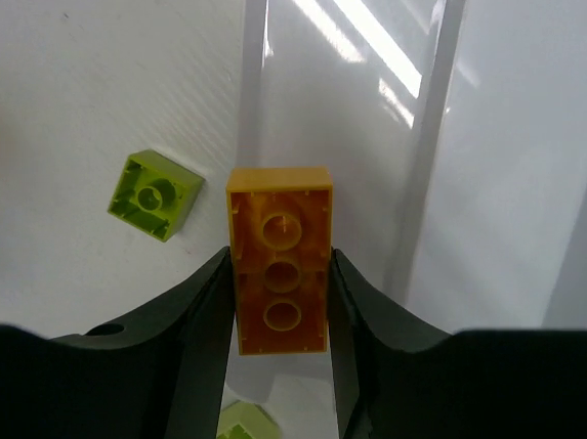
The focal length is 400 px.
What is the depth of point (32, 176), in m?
0.213
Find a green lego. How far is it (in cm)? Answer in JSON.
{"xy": [155, 193], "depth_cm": 19.3}
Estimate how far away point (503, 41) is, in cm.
16.9
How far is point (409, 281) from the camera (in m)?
0.206
